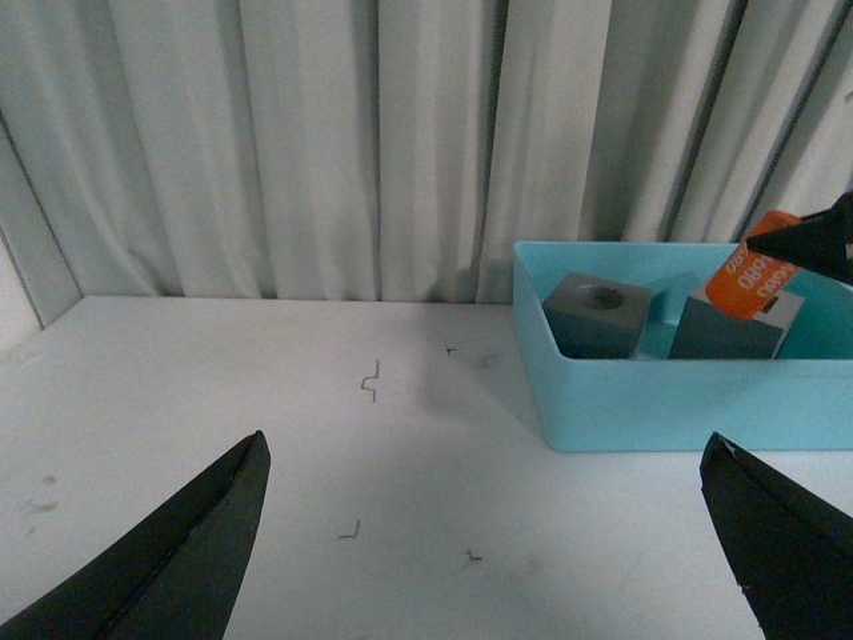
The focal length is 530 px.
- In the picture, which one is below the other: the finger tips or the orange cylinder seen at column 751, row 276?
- The finger tips appear below the orange cylinder seen at column 751, row 276 in the picture.
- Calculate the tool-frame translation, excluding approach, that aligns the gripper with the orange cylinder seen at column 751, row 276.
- Move 22.8 cm to the right and 9.1 cm down.
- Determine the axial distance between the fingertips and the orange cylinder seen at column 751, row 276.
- 27.3 cm ahead.
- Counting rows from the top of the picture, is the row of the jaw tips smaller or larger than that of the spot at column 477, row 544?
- The row number is smaller for the jaw tips.
